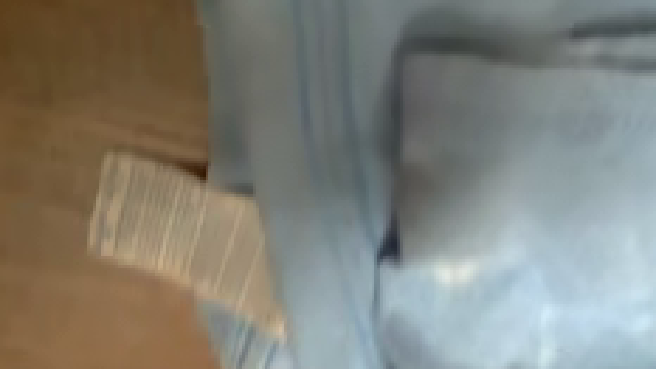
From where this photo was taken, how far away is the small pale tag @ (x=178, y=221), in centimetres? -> Its depth is about 19.8 centimetres.
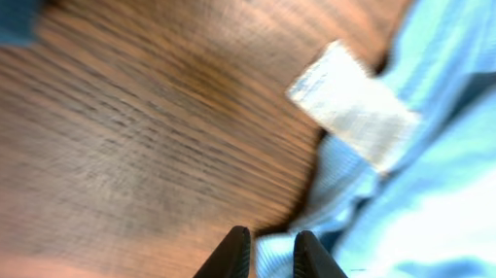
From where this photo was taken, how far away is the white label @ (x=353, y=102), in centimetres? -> Its depth is about 12.4 centimetres.
